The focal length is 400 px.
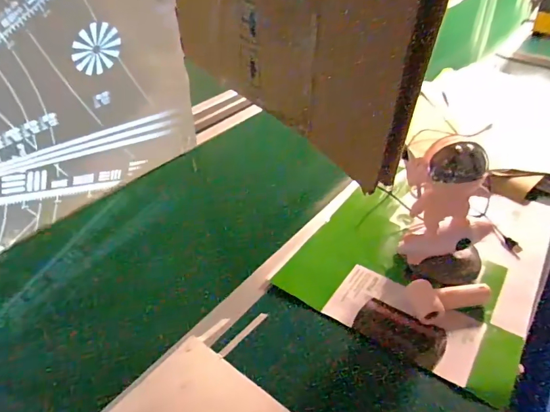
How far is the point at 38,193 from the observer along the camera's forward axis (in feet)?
2.420

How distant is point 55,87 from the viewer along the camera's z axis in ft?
2.278

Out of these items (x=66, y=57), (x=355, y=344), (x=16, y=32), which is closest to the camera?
(x=355, y=344)

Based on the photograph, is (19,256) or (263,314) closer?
(263,314)

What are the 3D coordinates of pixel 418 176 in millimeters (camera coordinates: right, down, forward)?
(210, -44, 583)

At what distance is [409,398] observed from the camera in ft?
1.707

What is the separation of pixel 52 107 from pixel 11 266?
30.7 centimetres

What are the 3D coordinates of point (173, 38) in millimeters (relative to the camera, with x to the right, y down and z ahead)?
(-217, -358, 853)

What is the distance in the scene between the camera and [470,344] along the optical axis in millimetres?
547

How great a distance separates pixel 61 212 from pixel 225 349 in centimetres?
45.4

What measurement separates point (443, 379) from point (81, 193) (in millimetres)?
714

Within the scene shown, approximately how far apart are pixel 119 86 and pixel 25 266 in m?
0.392

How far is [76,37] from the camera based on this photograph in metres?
0.704

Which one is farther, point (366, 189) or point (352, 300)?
point (352, 300)

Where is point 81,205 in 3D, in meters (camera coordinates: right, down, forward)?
(-0.391, -0.001, 0.808)

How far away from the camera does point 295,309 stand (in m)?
0.597

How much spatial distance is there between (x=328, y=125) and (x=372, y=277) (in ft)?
0.849

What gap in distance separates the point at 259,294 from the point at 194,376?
153mm

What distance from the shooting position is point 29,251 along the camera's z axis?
0.771 meters

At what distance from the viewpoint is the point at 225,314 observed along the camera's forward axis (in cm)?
60.4

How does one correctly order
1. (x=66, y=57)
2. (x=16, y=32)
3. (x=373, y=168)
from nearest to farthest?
(x=373, y=168), (x=16, y=32), (x=66, y=57)

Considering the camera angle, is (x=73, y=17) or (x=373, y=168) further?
(x=73, y=17)

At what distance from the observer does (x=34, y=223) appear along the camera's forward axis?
74.7 centimetres
